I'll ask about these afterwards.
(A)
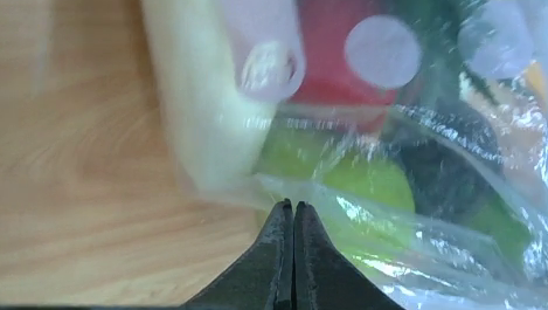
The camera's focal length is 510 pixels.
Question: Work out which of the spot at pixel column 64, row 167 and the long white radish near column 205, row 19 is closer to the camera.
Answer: The long white radish near column 205, row 19

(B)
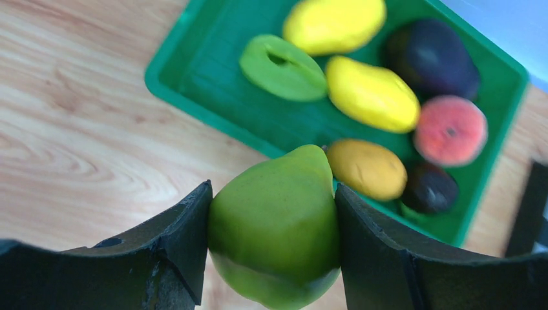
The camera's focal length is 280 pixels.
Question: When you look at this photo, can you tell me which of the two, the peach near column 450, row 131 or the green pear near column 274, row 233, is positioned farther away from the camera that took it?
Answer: The peach

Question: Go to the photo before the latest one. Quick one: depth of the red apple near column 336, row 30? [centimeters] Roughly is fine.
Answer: ~19 centimeters

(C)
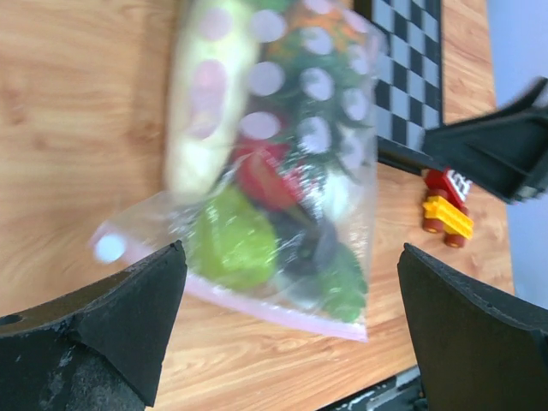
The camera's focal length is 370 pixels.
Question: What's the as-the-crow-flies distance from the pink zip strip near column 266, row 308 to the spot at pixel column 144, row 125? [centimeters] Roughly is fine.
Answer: ~18 centimeters

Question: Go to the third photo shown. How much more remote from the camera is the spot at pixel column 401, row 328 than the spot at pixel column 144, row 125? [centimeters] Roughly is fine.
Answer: ~17 centimeters

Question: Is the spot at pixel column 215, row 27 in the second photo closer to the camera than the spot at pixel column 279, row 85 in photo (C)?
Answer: Nope

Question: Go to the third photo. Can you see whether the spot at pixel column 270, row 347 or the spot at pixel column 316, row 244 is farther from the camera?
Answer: The spot at pixel column 270, row 347

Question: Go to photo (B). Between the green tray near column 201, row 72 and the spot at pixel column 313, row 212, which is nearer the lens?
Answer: The spot at pixel column 313, row 212

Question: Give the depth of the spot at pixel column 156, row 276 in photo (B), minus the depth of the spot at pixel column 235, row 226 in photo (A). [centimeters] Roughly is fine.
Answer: -25 centimeters

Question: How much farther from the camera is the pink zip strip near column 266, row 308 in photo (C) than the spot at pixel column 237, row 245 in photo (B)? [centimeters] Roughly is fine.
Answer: 18 centimeters

